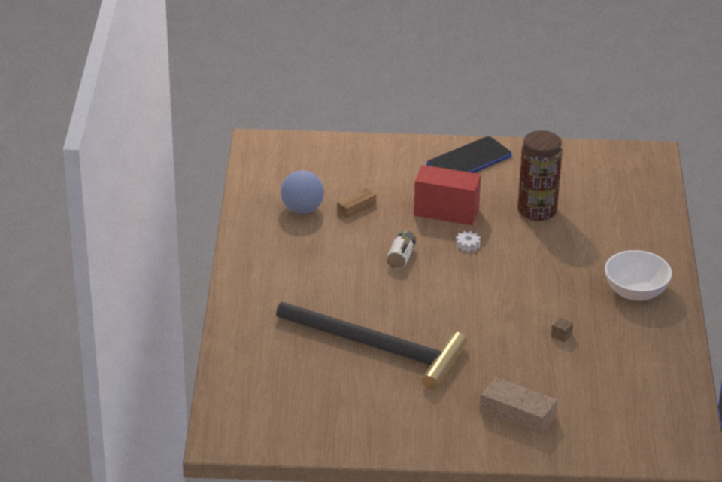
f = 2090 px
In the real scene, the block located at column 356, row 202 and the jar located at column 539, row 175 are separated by 0.30 metres, point to point.
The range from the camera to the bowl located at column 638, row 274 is 3.30 metres.
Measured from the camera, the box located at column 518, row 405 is 3.01 metres away.
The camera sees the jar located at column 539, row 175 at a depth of 3.37 metres.
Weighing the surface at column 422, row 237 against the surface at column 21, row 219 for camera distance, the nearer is the surface at column 422, row 237.
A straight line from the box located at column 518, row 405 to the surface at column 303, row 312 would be 0.38 metres long.
